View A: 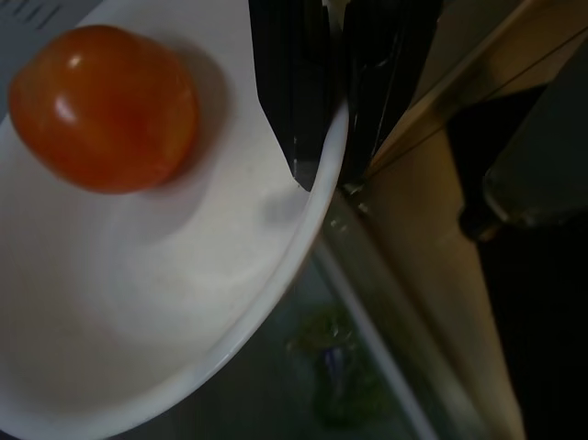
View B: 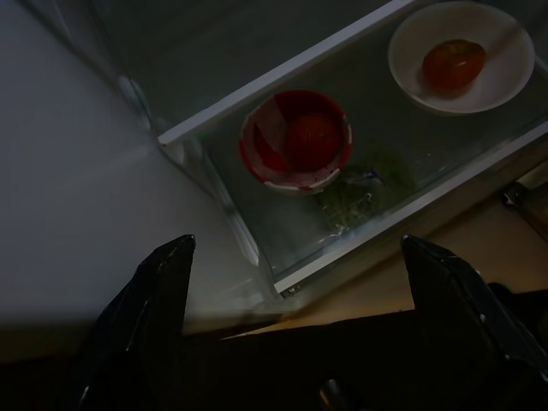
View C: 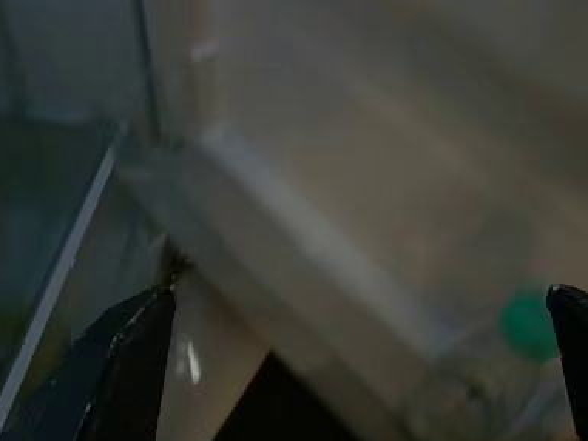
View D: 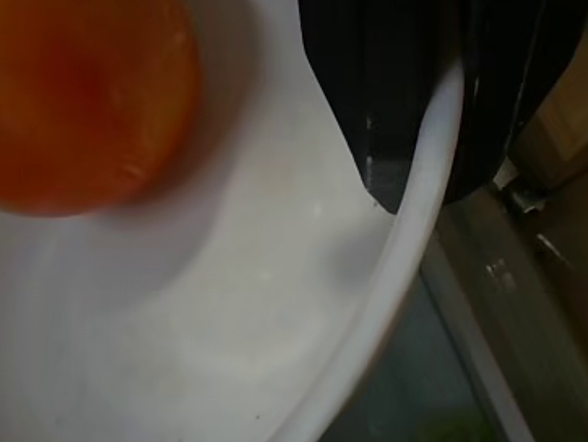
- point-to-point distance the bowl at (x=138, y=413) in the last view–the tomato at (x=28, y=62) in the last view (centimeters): 7.2
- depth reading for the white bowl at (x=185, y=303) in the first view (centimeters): 13.6
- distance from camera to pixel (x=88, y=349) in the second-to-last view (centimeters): 8.3
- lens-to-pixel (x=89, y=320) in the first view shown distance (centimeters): 14.1
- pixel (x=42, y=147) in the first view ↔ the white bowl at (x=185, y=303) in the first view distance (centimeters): 7.0
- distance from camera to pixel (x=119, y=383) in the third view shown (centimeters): 8.1
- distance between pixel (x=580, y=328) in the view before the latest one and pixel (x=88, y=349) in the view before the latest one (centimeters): 7.4
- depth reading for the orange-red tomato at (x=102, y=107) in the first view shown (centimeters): 11.3
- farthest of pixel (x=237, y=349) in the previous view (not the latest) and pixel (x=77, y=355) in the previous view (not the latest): pixel (x=237, y=349) in the previous view (not the latest)
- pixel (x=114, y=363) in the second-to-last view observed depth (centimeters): 8.1
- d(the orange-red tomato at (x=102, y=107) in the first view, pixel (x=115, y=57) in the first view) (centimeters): 1.7
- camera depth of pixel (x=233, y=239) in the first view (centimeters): 13.7
